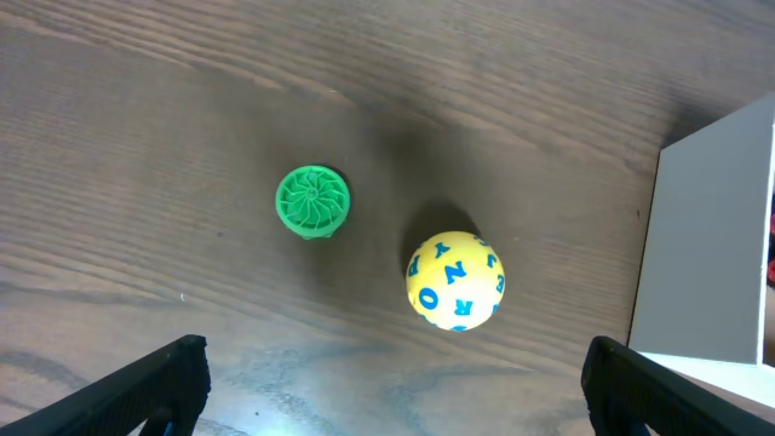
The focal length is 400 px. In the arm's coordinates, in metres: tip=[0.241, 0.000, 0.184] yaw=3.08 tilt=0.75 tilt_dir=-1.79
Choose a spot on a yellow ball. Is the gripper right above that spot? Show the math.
Yellow ball: pixel (457, 281)
Spot straight below the gripper: (350, 339)
Offset right in the image ≈ 0.060 m
Offset up in the image ≈ 0.035 m
Image right, in the arm's axes = (cos(yaw), sin(yaw)) = (cos(3.08), sin(3.08)) = (-0.998, 0.062)
Image up, in the arm's axes = (-sin(yaw), cos(yaw)) = (-0.062, -0.998)
Move = offset right × image right + offset up × image up = 0.060 × (-0.998, 0.062) + 0.035 × (-0.062, -0.998) = (-0.062, -0.031) m
New position = tip + move = (0.241, 0.000) + (-0.062, -0.031) = (0.179, -0.031) m
Length of the move = √((-0.062)² + (-0.031)²) = 0.069 m
Lined up (within 0.02 m)? 0.069 ≥ 0.02, so no
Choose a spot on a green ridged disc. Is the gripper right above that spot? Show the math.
Green ridged disc: pixel (313, 201)
Spot straight below the gripper: (350, 339)
Offset right in the image ≈ -0.031 m
Offset up in the image ≈ 0.092 m
Image right, in the arm's axes = (cos(yaw), sin(yaw)) = (cos(3.08), sin(3.08)) = (-0.998, 0.062)
Image up, in the arm's axes = (-sin(yaw), cos(yaw)) = (-0.062, -0.998)
Move = offset right × image right + offset up × image up = -0.031 × (-0.998, 0.062) + 0.092 × (-0.062, -0.998) = (0.025, -0.094) m
New position = tip + move = (0.241, 0.000) + (0.025, -0.094) = (0.266, -0.094) m
Length of the move = √(0.025² + (-0.094)²) = 0.097 m
Lined up (within 0.02 m)? 0.097 ≥ 0.02, so no
